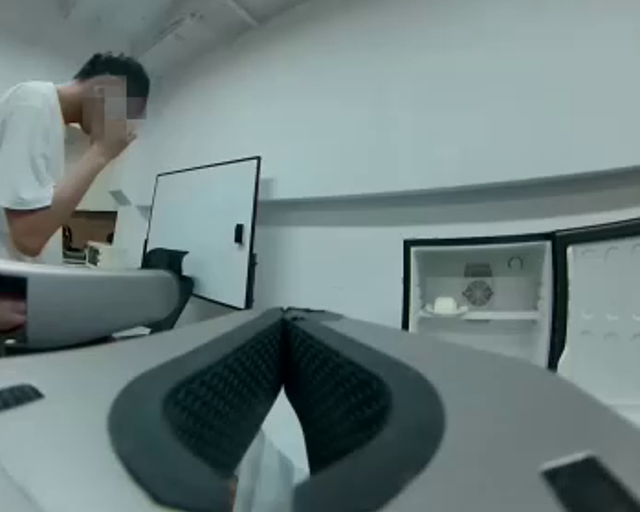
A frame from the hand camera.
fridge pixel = (x=481, y=294)
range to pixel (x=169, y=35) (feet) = 5.9
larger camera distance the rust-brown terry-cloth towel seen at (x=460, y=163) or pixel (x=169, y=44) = not visible
